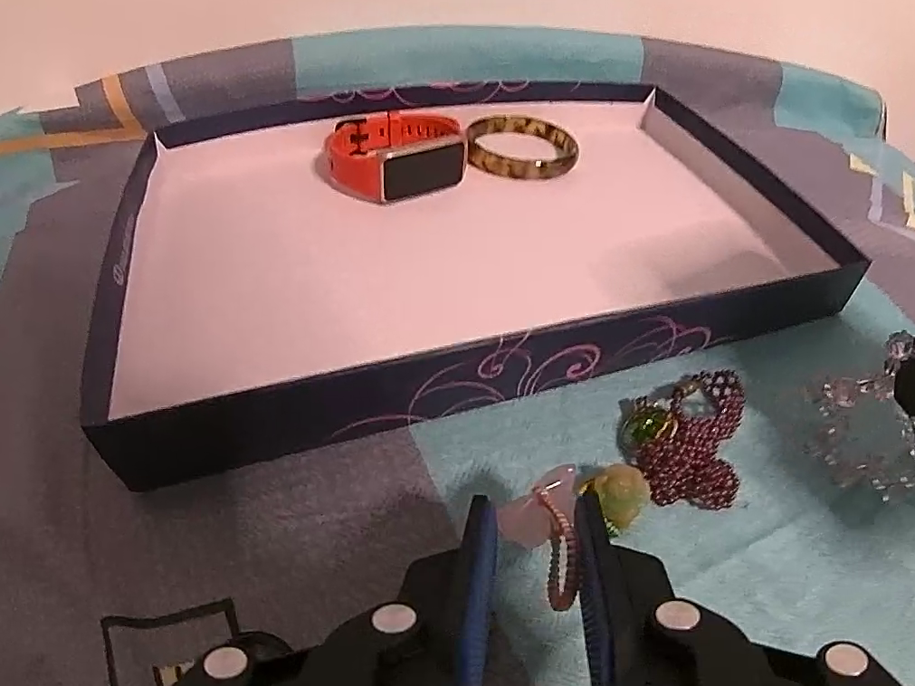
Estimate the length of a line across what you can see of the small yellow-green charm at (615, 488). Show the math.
Actual size ≈ 1.7 cm
Endpoints: (603, 468), (635, 519)
Size in pixels = sqrt((635 - 603)^2 + (519 - 468)^2) = 60 px
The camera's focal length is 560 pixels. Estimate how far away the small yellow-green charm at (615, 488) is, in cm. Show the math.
Depth = focal length * actual size / size in pixels = 560 * 1.7 / 60 = 15.9 cm
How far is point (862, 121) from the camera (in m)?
0.511
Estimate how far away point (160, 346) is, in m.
0.163
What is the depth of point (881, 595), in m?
0.142
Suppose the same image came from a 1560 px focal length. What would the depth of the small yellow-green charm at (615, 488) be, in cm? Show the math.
Depth = focal length * actual size / size in pixels = 1560 * 1.7 / 60 = 44.2 cm
